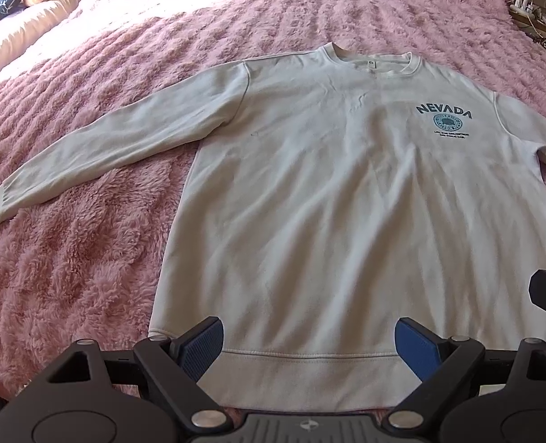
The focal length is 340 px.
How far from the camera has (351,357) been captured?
0.26 m

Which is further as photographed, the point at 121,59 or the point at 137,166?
the point at 121,59

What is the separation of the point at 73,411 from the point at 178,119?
46.6 centimetres

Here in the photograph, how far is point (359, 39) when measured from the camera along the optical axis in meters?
0.64

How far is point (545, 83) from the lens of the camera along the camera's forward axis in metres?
0.55

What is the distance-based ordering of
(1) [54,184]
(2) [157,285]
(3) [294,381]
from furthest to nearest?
(1) [54,184]
(2) [157,285]
(3) [294,381]

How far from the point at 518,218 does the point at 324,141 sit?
26.8 centimetres

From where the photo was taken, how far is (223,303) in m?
0.29

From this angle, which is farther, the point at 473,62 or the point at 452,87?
the point at 473,62

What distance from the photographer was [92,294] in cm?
30.4

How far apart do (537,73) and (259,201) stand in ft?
2.54

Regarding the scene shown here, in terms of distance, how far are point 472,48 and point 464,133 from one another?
1.433 feet

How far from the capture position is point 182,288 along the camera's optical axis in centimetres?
29.7

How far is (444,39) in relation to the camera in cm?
67.2

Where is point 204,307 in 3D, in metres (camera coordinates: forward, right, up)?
(0.292, -0.062, -0.076)

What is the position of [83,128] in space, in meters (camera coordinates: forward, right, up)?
(0.478, -0.314, 0.157)

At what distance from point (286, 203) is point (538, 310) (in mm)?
302

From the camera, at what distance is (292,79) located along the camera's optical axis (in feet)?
1.72

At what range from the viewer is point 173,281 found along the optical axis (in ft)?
0.98

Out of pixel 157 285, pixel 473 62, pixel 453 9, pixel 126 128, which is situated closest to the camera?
pixel 157 285

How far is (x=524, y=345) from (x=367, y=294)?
0.22m

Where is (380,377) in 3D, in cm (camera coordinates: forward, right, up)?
(25.0, 8.8, -13.0)

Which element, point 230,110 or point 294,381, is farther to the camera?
point 230,110
